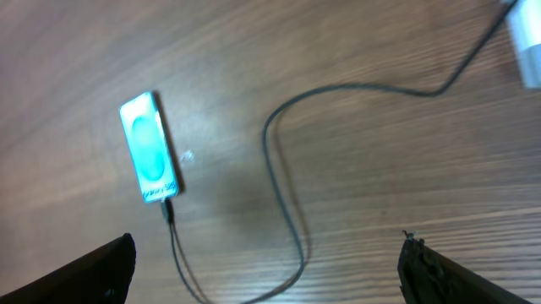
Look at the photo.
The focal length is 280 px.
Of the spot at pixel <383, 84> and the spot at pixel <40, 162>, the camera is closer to the spot at pixel <383, 84>.
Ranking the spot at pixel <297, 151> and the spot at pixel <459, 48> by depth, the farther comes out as the spot at pixel <297, 151>.
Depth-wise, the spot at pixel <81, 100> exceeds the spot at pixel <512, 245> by 21.4 centimeters.
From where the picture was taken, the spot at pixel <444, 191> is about 24.5 centimeters away.
